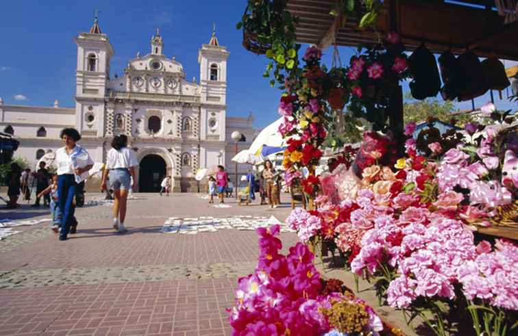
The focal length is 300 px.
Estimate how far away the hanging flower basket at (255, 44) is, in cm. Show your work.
Edge pixels: (242, 37), (268, 49)
Physical size ~ 29.0 cm
Size in pixels = sqrt((268 - 242)**2 + (49 - 37)**2) = 29 px
Distance = focal length * physical size / size in pixels = 300 * 29.0 / 29 = 300.0 cm
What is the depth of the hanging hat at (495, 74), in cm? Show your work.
Edge pixels: (489, 57), (500, 90)
Physical size ~ 35.8 cm
Size in pixels = sqrt((500 - 489)**2 + (90 - 57)**2) = 35 px
Distance = focal length * physical size / size in pixels = 300 * 35.8 / 35 = 306.9 cm
